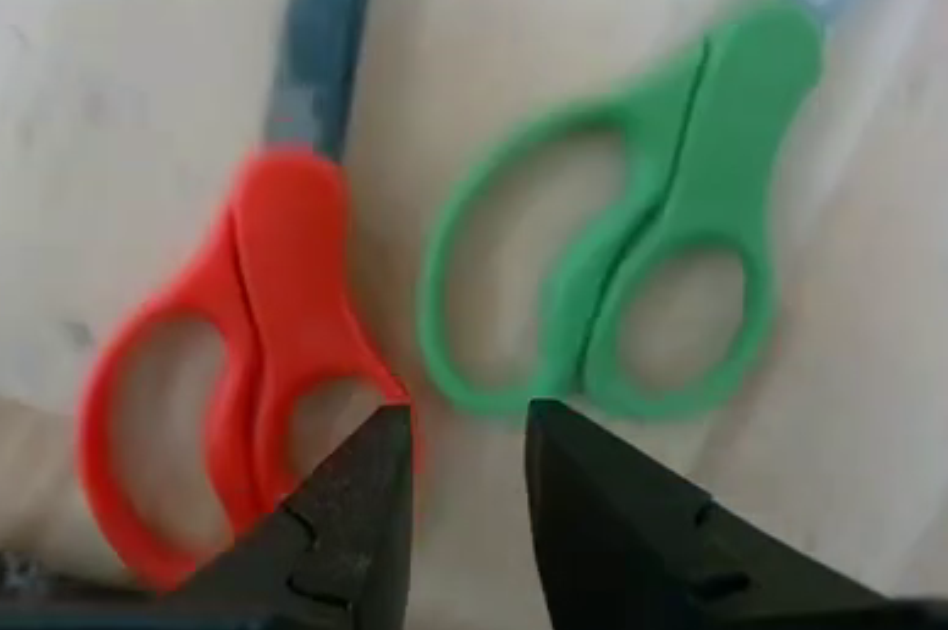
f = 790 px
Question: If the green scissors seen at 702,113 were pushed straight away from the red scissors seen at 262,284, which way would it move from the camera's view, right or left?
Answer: Right.

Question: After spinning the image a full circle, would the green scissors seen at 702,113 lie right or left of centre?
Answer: Right.

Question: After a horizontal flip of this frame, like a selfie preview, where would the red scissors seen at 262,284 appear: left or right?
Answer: Right.

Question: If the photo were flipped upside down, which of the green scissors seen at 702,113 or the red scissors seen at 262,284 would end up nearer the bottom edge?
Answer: The green scissors.

